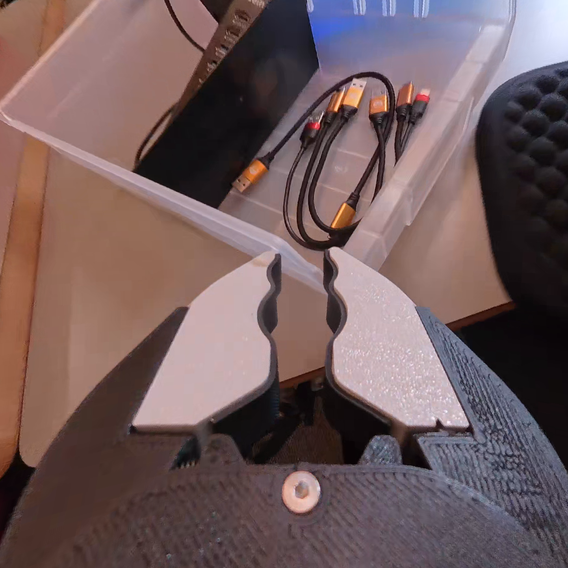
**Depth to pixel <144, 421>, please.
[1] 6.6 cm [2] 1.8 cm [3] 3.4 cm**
1

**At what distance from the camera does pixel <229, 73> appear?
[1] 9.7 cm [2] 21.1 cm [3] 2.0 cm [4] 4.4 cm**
2

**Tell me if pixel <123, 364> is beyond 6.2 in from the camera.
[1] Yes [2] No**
2

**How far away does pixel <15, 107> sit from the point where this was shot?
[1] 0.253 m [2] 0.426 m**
1

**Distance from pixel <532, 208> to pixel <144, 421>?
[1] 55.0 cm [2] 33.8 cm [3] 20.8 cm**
3

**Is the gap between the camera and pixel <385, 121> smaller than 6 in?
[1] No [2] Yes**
1

